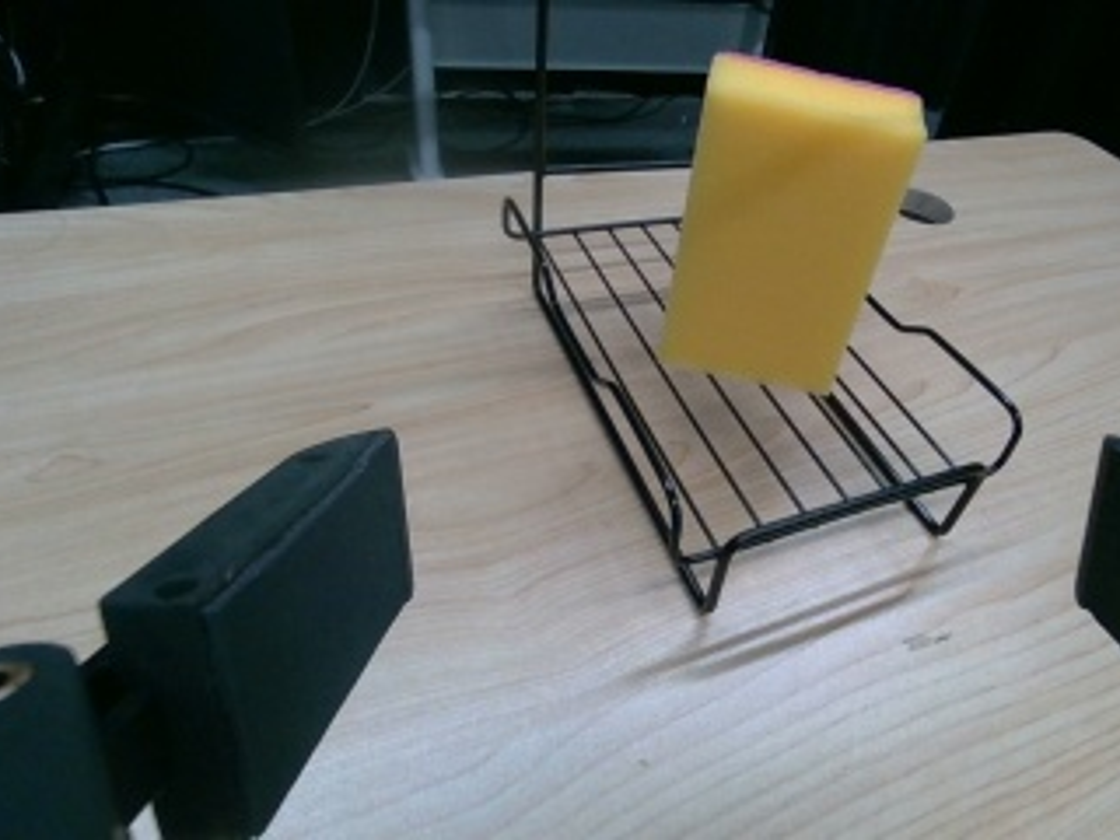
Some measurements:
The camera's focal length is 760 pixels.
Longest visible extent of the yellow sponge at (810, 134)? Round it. Maybe 11 centimetres.
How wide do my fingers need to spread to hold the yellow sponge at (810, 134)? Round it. Approximately 7 centimetres.
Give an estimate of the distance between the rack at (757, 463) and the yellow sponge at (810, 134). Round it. Straight line: 14 centimetres.
